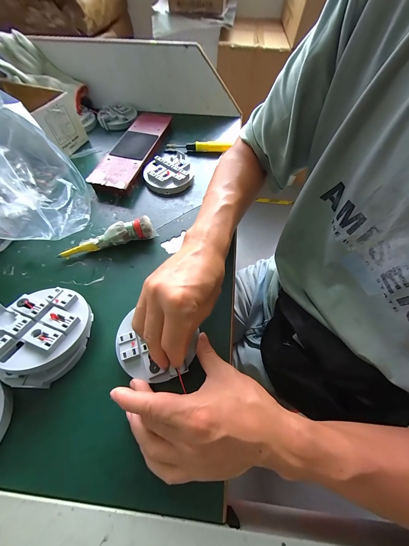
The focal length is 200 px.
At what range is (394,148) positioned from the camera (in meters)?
0.16

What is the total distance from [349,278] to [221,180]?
0.709ft

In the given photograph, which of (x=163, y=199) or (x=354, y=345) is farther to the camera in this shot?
(x=163, y=199)

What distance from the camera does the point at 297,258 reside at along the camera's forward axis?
31.1cm

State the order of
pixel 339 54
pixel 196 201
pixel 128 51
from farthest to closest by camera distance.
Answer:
1. pixel 128 51
2. pixel 196 201
3. pixel 339 54

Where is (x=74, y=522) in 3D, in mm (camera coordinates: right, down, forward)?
(-119, 228, 186)

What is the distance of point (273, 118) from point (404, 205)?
18.7 cm

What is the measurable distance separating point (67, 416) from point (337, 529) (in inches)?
12.05

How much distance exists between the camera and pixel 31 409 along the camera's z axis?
23.0cm

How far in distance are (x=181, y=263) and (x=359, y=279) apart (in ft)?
0.71

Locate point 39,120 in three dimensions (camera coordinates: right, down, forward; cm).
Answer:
(-31.0, -28.7, 38.2)

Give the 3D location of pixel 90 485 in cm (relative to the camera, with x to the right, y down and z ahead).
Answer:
(-11.4, 21.2, 20.3)

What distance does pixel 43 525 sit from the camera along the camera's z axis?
0.18m

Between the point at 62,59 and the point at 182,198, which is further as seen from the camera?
the point at 62,59

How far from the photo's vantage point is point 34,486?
199 mm

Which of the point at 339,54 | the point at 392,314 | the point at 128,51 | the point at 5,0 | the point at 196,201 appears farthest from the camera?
the point at 5,0

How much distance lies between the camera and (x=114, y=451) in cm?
22.4

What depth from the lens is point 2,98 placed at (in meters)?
0.32

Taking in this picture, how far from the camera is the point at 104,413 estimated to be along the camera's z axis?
243 mm

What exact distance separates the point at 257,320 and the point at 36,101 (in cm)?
74.5

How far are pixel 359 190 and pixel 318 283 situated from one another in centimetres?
13.8

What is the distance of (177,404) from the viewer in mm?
184

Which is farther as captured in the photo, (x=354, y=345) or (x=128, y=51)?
(x=128, y=51)
